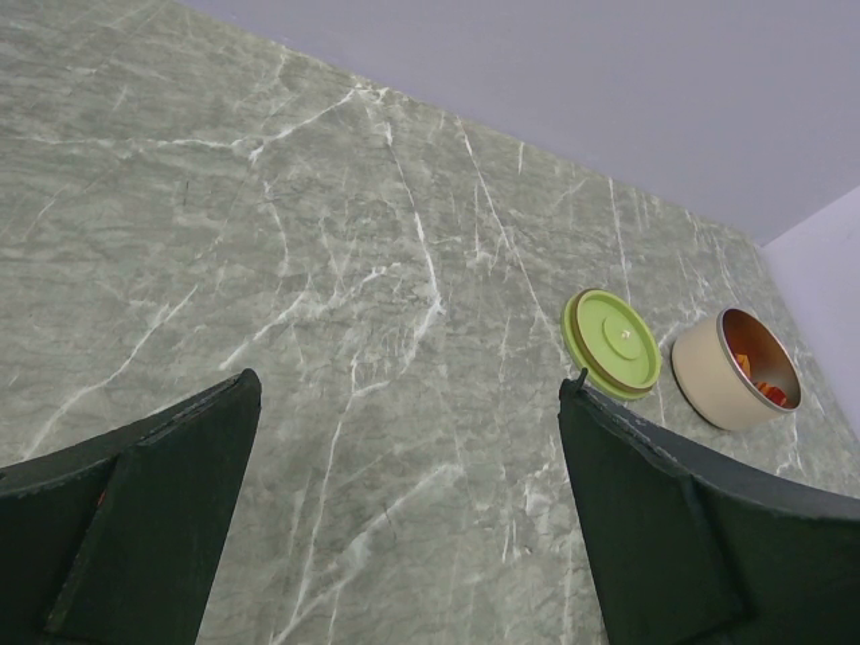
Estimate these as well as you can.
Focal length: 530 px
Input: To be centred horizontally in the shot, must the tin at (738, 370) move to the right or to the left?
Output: left
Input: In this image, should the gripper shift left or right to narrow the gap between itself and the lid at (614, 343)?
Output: right
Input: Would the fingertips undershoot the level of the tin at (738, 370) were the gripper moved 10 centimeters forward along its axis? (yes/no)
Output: yes
